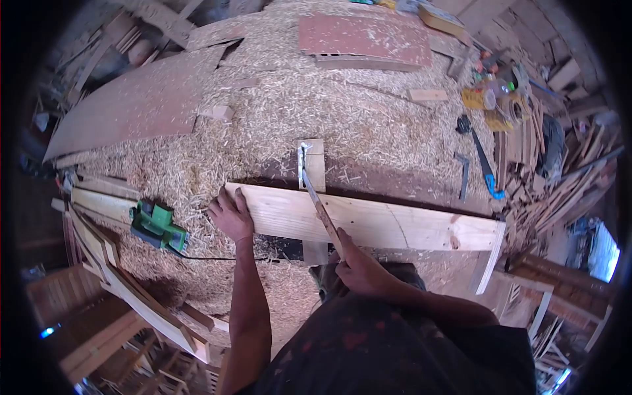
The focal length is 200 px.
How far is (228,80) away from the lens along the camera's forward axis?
0.537 metres

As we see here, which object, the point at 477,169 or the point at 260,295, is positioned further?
the point at 477,169

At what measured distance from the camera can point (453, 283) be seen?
153.7 centimetres

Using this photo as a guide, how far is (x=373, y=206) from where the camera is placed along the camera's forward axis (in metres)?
0.585

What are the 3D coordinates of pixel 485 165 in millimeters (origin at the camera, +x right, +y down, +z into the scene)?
(774, -175, 712)

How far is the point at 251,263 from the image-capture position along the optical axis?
0.461 metres

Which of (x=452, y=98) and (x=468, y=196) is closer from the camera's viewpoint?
(x=452, y=98)

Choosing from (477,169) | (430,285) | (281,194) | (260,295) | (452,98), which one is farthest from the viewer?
(430,285)

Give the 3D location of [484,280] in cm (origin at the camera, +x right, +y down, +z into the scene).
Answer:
(81.4, 39.4, 71.1)

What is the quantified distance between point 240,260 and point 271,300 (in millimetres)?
904

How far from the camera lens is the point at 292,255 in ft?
2.207

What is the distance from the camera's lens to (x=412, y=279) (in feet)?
1.976

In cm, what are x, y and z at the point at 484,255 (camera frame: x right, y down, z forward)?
(79.2, 25.9, 72.5)

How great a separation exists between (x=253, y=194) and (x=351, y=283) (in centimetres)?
36.3

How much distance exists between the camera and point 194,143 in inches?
20.19

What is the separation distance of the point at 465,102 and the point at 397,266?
29.94 inches

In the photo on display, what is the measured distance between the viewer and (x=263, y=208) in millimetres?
545

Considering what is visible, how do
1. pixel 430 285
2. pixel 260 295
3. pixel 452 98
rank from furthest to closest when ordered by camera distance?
pixel 430 285, pixel 452 98, pixel 260 295

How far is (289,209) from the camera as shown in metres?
0.555

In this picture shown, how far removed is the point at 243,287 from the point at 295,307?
3.761 ft

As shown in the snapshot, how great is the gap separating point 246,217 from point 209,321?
1.667ft

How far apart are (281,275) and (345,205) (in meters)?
0.778

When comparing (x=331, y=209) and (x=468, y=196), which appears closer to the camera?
(x=331, y=209)
